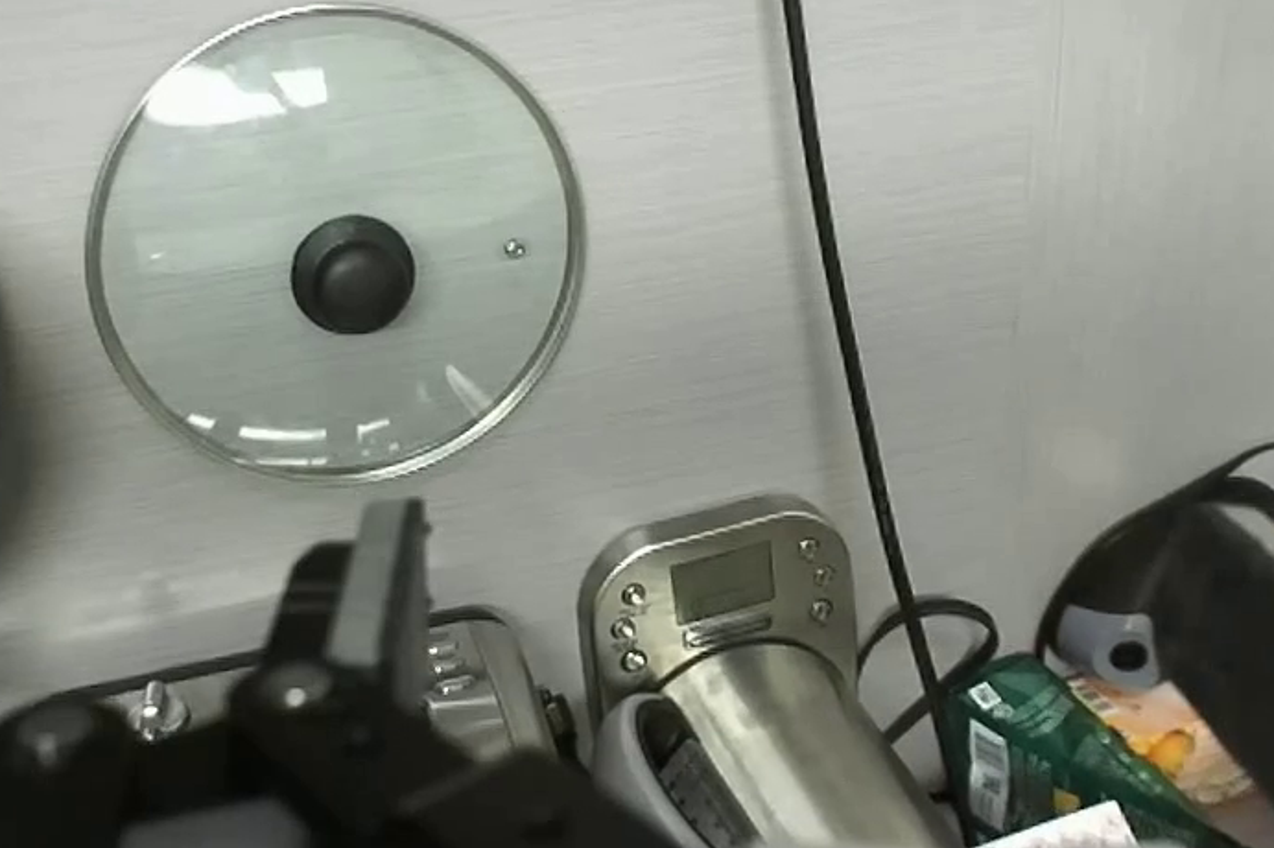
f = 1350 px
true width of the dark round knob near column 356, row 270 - 6 cm
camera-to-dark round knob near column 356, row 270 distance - 64 cm
